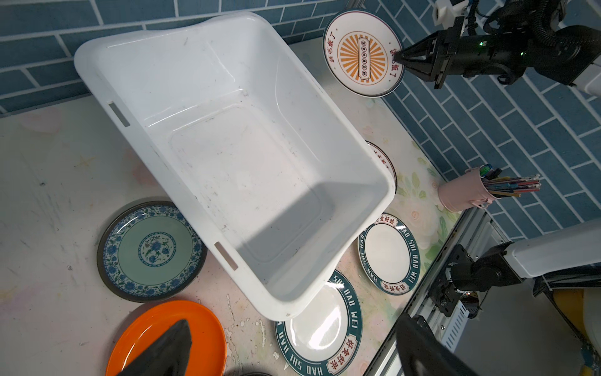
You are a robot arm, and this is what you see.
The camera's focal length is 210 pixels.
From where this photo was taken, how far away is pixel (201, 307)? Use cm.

about 33.2 centimeters

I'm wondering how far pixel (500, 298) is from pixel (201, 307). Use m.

about 0.784 meters

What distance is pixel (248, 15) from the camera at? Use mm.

about 385 millimeters

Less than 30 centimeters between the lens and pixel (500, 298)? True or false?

false

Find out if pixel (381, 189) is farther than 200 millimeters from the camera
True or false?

true

